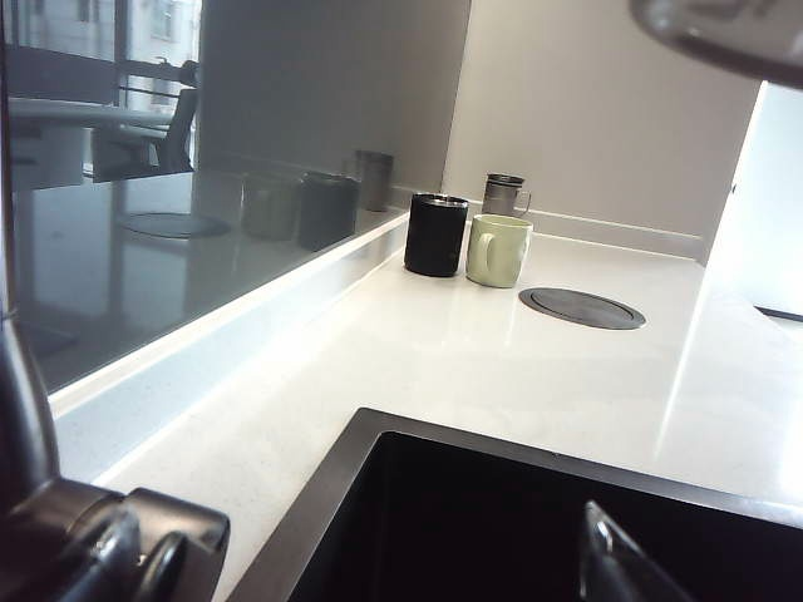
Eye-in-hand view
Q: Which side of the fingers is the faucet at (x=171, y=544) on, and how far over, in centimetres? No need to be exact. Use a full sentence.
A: Taken left-right from the claw, the faucet at (x=171, y=544) is located 5 centimetres to the left.
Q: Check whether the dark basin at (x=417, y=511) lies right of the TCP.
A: yes
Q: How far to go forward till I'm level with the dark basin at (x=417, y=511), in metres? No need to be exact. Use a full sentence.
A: The fingertips would draw level with the dark basin at (x=417, y=511) after a forward move of 0.21 metres.
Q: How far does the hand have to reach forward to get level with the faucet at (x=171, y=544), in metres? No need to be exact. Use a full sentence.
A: The remaining forward travel before the fingers are even with the faucet at (x=171, y=544) is 0.04 metres.
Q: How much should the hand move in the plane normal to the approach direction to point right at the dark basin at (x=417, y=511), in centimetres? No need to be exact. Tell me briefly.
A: Move 1 centimetre to the right and 24 centimetres down.
